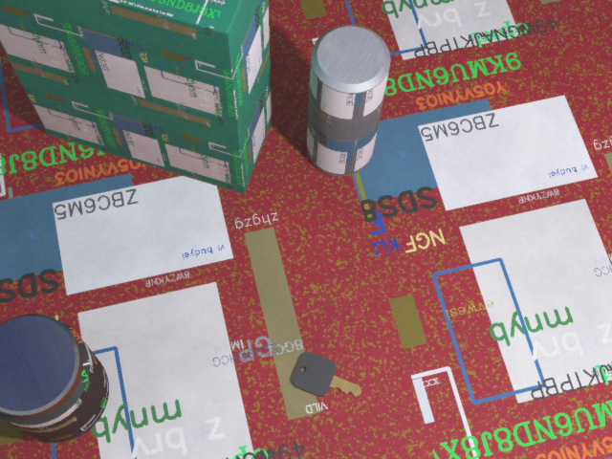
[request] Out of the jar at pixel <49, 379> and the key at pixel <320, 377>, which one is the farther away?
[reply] key
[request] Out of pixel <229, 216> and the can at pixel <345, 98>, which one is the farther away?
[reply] pixel <229, 216>
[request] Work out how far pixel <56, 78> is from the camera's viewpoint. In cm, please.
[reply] 61.8
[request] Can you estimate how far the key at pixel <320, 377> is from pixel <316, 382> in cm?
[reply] 0.5
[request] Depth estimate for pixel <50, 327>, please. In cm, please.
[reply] 55.9
